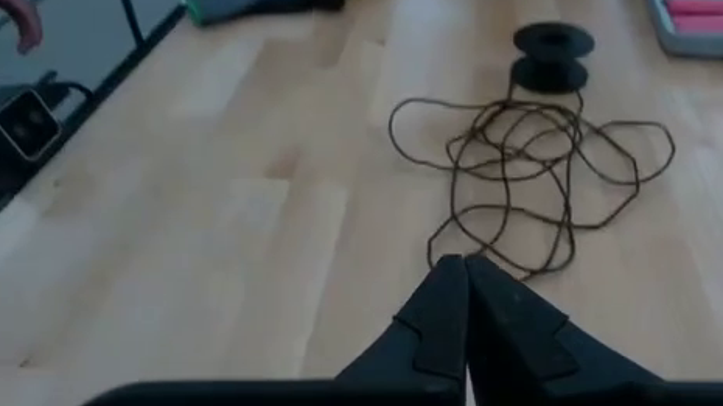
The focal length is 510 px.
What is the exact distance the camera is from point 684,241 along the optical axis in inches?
11.36

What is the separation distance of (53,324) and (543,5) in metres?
0.521

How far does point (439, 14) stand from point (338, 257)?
339 millimetres

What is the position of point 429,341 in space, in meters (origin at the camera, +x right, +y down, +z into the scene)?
(0.009, 0.018, 0.067)

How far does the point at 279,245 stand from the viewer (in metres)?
0.328

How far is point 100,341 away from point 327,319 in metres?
0.125

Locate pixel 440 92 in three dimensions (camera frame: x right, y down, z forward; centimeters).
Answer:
(6.9, -9.6, 43.0)

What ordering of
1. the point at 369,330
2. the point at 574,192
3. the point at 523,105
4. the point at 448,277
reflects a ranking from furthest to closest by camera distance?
1. the point at 523,105
2. the point at 574,192
3. the point at 369,330
4. the point at 448,277

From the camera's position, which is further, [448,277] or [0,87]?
[0,87]

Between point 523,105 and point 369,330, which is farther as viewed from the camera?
point 523,105

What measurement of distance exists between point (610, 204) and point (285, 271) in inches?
8.39

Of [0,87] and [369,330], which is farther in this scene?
[0,87]

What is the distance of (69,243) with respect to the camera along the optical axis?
1.153 feet

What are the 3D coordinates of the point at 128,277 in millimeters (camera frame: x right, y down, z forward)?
(-140, 45, 323)

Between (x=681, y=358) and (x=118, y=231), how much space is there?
34.7 cm

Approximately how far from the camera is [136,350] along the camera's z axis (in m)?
0.286

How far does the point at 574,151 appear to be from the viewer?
1.167 ft

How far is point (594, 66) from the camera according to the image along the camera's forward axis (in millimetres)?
435

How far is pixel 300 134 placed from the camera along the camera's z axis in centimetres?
40.8

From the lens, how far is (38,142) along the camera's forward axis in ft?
1.335

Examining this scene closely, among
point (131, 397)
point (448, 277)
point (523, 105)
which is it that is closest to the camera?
point (131, 397)

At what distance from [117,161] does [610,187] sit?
367 millimetres

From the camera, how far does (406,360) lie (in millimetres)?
62
